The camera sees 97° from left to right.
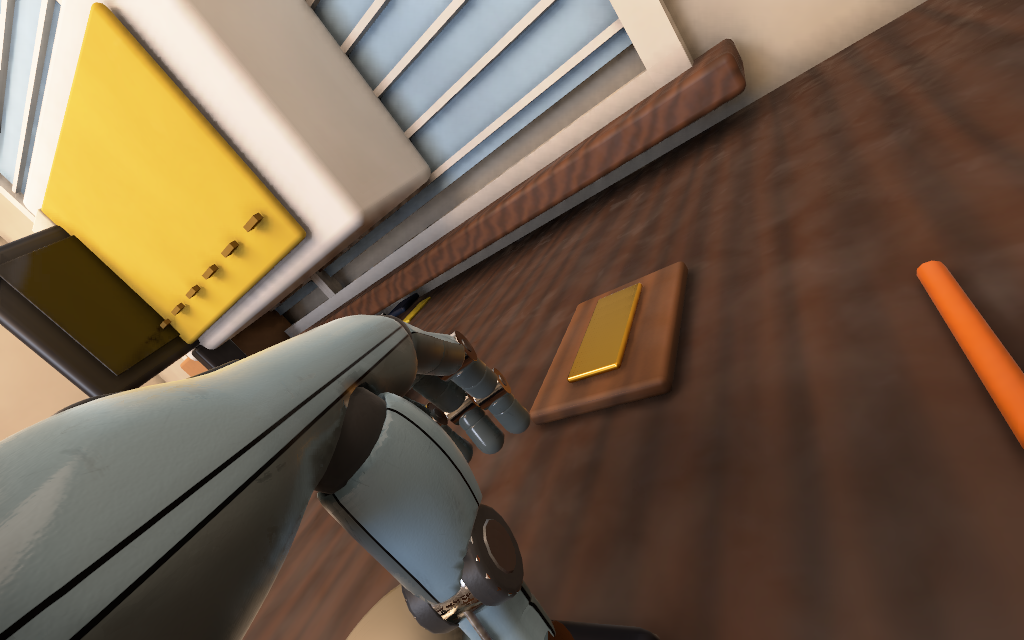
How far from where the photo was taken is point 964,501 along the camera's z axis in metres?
0.13

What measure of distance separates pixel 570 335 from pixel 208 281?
81.8 centimetres

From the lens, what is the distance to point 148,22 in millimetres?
618

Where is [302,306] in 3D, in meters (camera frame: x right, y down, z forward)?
(-0.608, -0.039, 1.328)

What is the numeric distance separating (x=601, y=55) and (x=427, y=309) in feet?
1.72

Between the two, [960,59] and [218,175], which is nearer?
[960,59]

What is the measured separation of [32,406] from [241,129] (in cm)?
178.3

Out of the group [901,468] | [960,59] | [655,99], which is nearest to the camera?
[901,468]

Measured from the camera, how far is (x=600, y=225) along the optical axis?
2.016 ft

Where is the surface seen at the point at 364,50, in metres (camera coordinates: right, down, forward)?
(-0.253, -0.462, 0.785)

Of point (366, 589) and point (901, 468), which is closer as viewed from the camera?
point (901, 468)

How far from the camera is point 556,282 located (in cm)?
53.5

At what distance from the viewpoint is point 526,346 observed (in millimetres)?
436

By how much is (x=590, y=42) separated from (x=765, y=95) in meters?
0.25

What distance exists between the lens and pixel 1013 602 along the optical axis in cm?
11.2

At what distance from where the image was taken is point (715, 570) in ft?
0.53

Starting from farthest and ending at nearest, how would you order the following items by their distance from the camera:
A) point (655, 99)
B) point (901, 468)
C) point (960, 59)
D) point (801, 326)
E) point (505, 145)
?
point (505, 145)
point (655, 99)
point (960, 59)
point (801, 326)
point (901, 468)

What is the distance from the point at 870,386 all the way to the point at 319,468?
20.3 cm

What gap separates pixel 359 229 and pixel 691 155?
509 mm

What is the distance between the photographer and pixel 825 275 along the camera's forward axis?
0.25 metres

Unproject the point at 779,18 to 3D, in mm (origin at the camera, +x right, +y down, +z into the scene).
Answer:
(351, -395, 600)

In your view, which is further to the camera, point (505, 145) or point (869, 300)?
point (505, 145)

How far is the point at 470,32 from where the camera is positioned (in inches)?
27.88
